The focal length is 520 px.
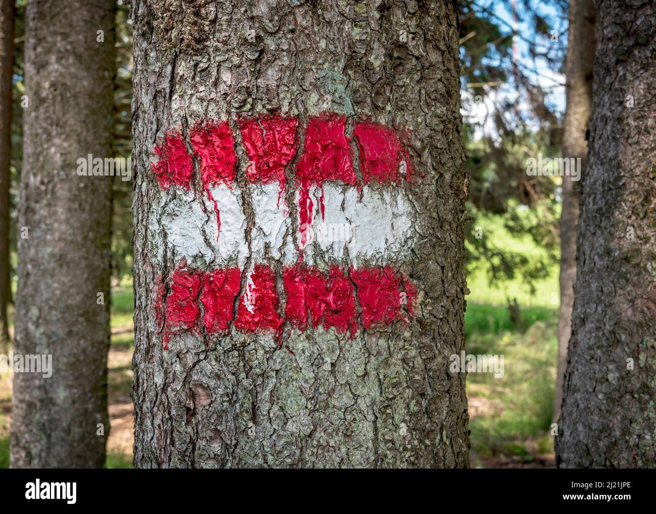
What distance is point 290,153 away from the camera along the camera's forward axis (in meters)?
1.26

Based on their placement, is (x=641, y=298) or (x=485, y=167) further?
(x=485, y=167)

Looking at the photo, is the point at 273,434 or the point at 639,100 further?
the point at 639,100

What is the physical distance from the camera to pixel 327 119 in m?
1.27

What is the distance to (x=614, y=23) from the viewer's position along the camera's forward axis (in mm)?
2367

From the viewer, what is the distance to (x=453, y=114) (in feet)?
4.71

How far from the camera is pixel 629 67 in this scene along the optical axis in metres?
2.29

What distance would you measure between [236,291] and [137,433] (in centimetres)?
56

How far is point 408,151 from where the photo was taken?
52.1 inches

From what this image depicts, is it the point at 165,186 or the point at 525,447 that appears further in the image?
the point at 525,447

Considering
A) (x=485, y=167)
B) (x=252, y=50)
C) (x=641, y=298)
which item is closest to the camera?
(x=252, y=50)

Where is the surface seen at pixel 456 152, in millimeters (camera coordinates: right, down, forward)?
(355, -290, 1446)

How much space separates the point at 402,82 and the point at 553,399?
5.88 metres

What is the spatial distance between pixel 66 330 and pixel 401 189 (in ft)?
10.0

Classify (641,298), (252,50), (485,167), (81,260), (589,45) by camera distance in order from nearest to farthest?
1. (252,50)
2. (641,298)
3. (81,260)
4. (589,45)
5. (485,167)

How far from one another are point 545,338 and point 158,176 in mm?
7212

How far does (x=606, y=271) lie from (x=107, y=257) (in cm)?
313

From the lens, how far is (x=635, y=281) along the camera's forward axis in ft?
7.30

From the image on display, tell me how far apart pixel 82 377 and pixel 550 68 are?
639 centimetres

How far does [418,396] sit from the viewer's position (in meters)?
1.35

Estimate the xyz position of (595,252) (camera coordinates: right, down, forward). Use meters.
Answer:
(1.21, -0.02, 2.37)

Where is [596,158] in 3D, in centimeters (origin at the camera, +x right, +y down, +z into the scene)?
(124, -45, 241)

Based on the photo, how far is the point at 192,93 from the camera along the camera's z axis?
1299 millimetres
